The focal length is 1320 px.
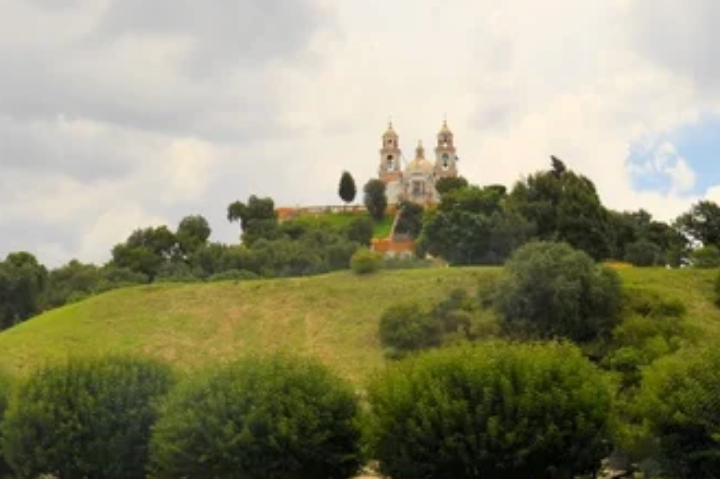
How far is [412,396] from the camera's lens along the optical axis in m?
35.9

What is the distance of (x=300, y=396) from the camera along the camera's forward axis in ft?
125

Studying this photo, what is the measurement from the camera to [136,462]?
4331 centimetres

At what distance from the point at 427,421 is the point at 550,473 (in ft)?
12.1

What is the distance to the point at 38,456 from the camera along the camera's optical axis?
43172 millimetres

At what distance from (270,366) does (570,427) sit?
9629 mm

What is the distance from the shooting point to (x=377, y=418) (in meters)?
36.7

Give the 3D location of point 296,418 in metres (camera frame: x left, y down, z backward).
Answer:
(1.81, 5.12, -37.33)

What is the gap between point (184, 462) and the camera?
38.9 m

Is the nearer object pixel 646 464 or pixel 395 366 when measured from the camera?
pixel 646 464

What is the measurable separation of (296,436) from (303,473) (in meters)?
1.44

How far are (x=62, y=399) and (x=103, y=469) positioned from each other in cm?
275

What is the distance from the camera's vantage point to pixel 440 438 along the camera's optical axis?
1375 inches

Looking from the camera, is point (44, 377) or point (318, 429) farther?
point (44, 377)

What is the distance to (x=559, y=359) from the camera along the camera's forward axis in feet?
119

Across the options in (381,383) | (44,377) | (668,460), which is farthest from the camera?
(44,377)

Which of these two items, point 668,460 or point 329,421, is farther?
point 329,421

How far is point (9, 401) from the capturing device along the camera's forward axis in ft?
154

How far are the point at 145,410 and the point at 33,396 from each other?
12.7ft

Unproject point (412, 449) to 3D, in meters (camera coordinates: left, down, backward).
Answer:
(-1.41, 5.66, -35.34)

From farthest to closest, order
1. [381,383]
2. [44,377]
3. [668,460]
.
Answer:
[44,377], [381,383], [668,460]

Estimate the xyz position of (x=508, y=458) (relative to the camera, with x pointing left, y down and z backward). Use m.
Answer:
(-3.87, 5.70, -34.24)

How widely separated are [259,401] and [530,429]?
8.11 metres
